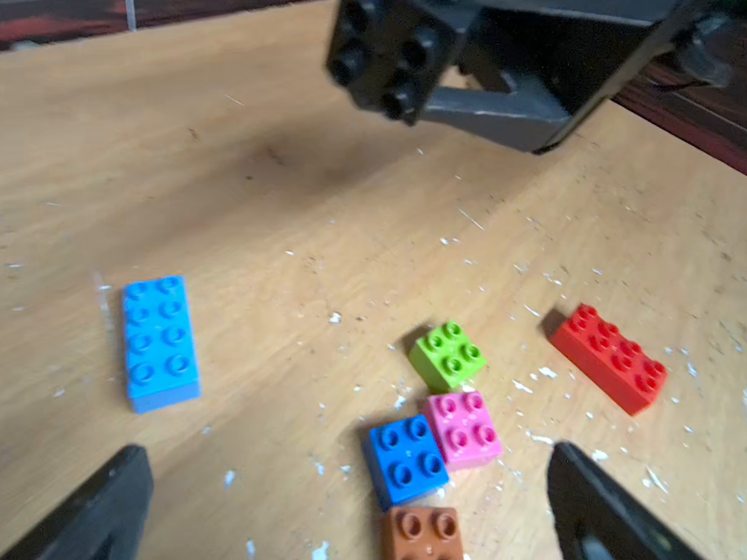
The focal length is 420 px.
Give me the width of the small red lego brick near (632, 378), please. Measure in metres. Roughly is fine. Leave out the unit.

0.03

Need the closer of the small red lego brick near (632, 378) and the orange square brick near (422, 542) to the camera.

orange square brick

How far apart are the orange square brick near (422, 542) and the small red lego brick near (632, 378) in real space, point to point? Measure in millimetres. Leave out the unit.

171

